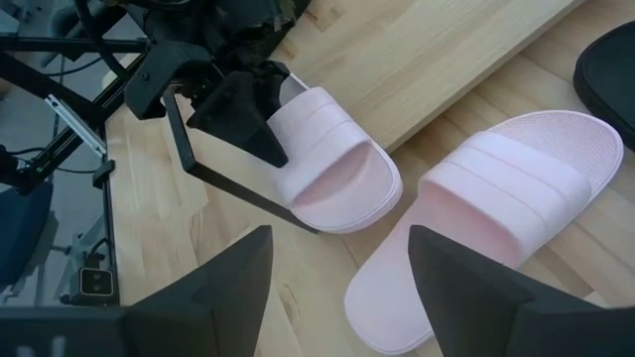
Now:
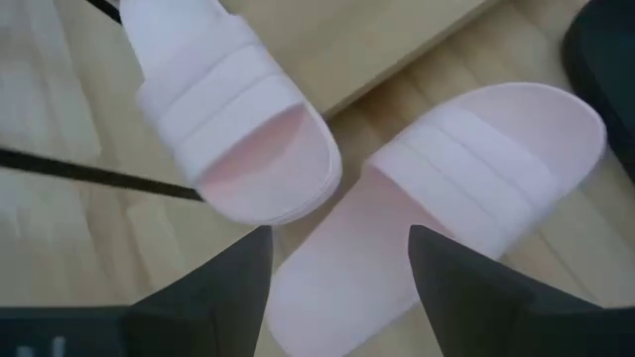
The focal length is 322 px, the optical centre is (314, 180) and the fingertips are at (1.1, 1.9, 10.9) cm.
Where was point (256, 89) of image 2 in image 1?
[335, 132]
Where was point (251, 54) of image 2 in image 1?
[331, 109]
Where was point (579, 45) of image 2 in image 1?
[585, 78]
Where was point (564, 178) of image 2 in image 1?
[593, 180]
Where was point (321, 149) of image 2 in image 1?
[385, 172]
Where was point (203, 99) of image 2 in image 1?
[298, 143]
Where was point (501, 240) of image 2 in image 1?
[541, 226]
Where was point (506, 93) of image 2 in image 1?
[532, 120]
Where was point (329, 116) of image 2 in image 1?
[390, 151]
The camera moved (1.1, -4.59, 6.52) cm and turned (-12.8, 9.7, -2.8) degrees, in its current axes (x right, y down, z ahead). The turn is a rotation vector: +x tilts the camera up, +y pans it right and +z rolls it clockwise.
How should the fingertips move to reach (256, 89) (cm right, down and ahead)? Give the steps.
Match in image 1: (335, 132)
Lens distortion: small
Without the rotation = (335, 132) rotated by (12.8, -9.7, 2.8) degrees = (284, 54)
Parallax in y = 54 − 89 = -35 px
Pixels from centre = 54 − 180 = -126 px
Depth = (focal length × move down − pixels from centre × move ahead) ÷ parallax = (322 × (-4.59) − (-126) × 6.52) ÷ (-35) = (-1477.98 − (-821.52)) ÷ (-35) = -656.46 ÷ (-35) = 18.8 cm
Right of the camera = (x − centre x) × depth ÷ focal length = (256 − 314) × 18.8 ÷ 322 = -3.4 cm
Down from the camera = (y − centre y) × depth ÷ focal length = (89 − 180) × 18.8 ÷ 322 = -5.3 cm
Offset = (right, down, depth) − fingertips = (-3.4, -5.3, 18.8) − (1.1, 1.9, 10.9) = (-4.5, -7.2, 7.9) cm
Between the fingers? no
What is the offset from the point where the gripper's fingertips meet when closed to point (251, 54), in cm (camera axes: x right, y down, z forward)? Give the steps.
Match in image 1: (331, 109)
Lens distortion: small
Without the rotation = (331, 109) rotated by (12.8, -9.7, 2.8) degrees = (281, 27)
Parallax in x = 281 − 251 = 30 px
Pixels from centre = 281 − 314 = -33 px
Depth = (focal length × move right − pixels from centre × move ahead) ÷ parallax = (322 × 1.1 − (-33) × 6.52) ÷ 30 = (354.2 − (-215.16)) ÷ 30 = 569.36 ÷ 30 = 19.0 cm
Right of the camera = (x − centre x) × depth ÷ focal length = (251 − 314) × 19.0 ÷ 322 = -3.7 cm
Down from the camera = (y − centre y) × depth ÷ focal length = (54 − 180) × 19.0 ÷ 322 = -7.4 cm
Offset = (right, down, depth) − fingertips = (-3.7, -7.4, 19.0) − (1.1, 1.9, 10.9) = (-4.8, -9.3, 8.1) cm
Between the fingers? no
